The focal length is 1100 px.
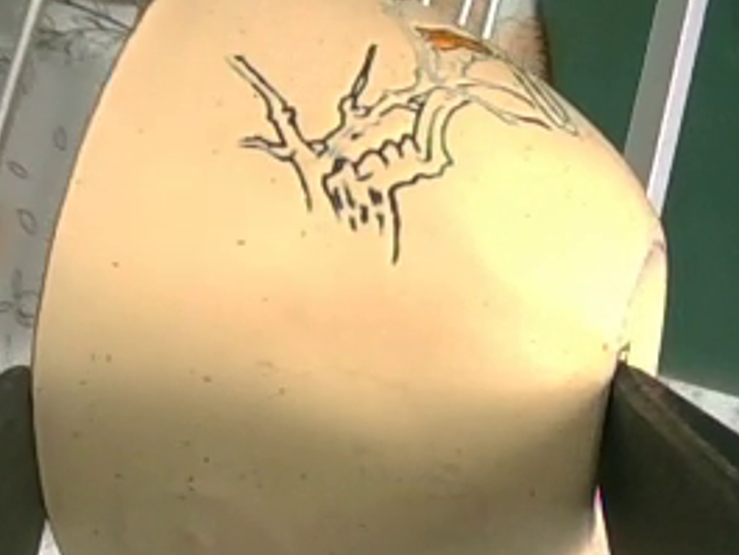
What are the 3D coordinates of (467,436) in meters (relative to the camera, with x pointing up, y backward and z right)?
(-0.019, -0.133, 0.012)

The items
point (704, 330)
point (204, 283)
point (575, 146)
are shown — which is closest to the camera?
point (204, 283)

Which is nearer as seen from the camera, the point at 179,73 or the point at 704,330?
the point at 179,73

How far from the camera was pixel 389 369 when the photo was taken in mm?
130

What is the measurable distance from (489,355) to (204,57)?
0.052m

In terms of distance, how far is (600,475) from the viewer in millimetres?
144

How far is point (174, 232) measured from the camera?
129 mm

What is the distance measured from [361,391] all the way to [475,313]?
17mm

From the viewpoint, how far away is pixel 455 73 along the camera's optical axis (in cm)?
15.1

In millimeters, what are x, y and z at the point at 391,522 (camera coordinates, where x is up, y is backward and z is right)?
(-30, -135, 3)

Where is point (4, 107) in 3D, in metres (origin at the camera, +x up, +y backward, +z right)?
(0.039, -0.247, -0.084)

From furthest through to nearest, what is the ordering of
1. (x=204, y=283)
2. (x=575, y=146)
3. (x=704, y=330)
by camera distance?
(x=704, y=330) > (x=575, y=146) > (x=204, y=283)

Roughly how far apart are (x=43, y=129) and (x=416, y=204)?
14.9 cm

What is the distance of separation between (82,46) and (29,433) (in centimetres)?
15.0

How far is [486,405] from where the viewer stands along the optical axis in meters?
0.133

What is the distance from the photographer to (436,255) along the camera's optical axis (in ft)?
0.434

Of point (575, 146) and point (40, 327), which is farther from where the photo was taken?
point (575, 146)

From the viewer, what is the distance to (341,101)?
140mm

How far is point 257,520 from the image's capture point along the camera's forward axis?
13.3 cm

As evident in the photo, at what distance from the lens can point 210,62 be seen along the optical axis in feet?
0.455

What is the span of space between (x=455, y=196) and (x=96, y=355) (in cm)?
4.8

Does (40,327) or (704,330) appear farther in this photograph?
(704,330)

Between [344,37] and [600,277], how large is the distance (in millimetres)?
47
